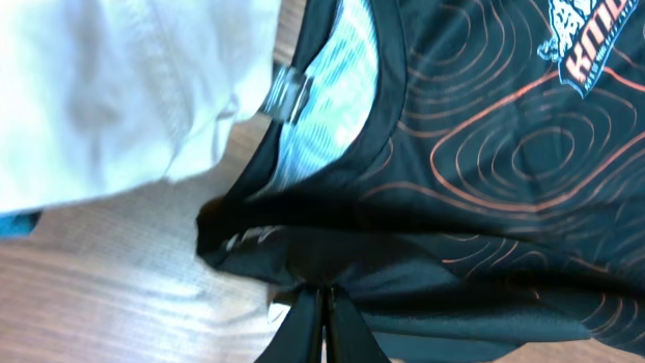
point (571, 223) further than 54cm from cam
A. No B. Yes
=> A. No
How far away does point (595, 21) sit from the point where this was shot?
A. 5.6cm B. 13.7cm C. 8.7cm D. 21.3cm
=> D. 21.3cm
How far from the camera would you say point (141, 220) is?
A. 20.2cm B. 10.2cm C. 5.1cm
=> A. 20.2cm
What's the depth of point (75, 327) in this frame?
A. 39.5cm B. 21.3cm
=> B. 21.3cm
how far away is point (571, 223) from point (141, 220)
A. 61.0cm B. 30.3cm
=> B. 30.3cm
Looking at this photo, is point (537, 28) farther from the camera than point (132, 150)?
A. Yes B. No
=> A. Yes
